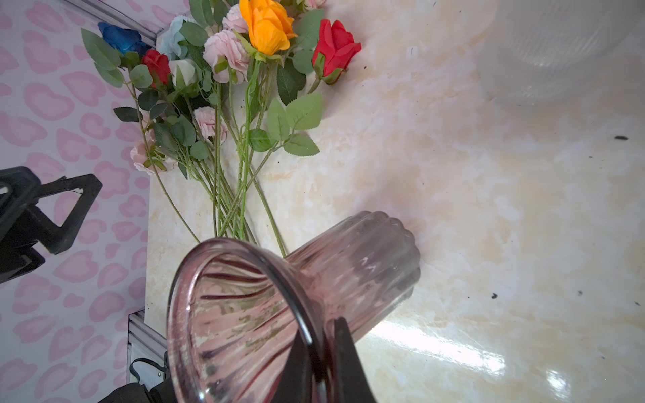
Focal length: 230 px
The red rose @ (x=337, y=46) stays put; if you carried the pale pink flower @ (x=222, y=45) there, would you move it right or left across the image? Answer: right
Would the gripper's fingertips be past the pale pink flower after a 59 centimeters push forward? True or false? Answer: true
